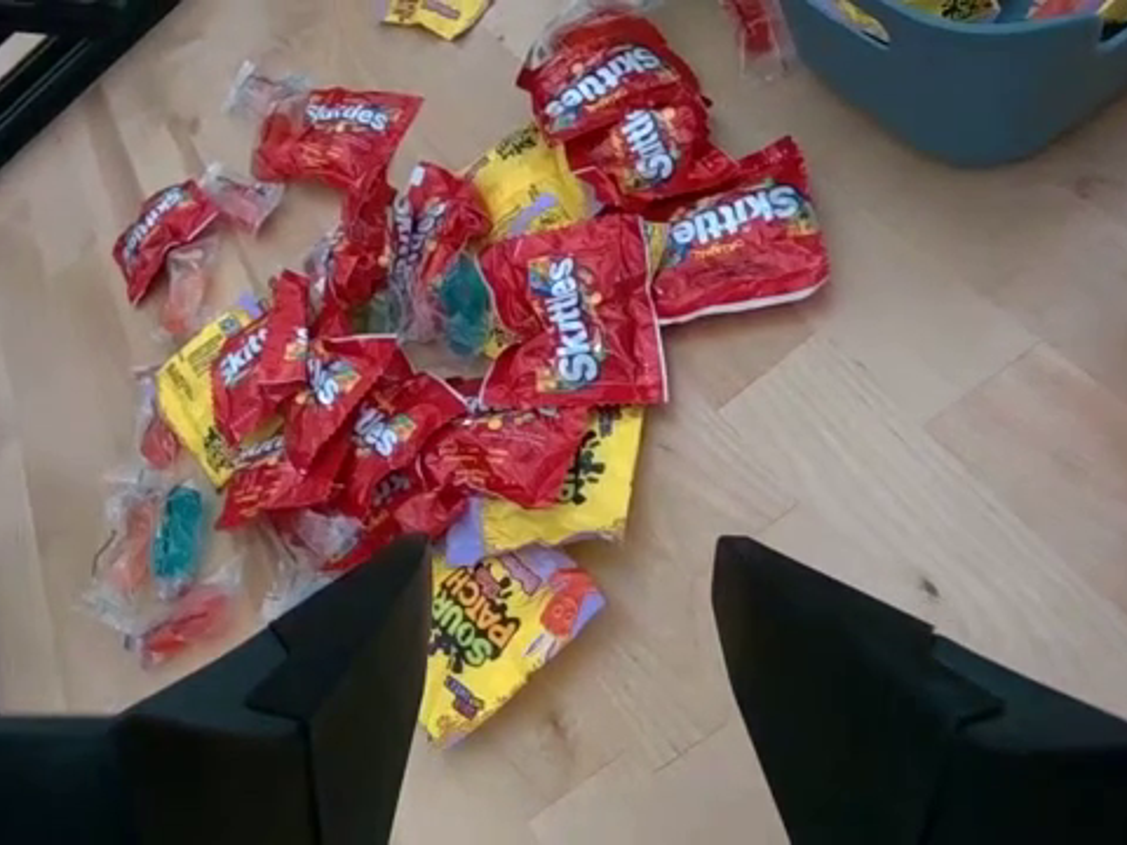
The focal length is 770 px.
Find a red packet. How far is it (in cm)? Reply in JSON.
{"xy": [567, 273], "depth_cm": 31.0}
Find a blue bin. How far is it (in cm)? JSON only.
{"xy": [975, 90], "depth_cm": 23.7}
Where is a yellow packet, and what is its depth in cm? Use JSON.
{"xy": [515, 602], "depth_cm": 27.6}
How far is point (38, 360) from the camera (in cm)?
49.1
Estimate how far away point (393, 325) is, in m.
0.36
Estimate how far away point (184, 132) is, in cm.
52.1
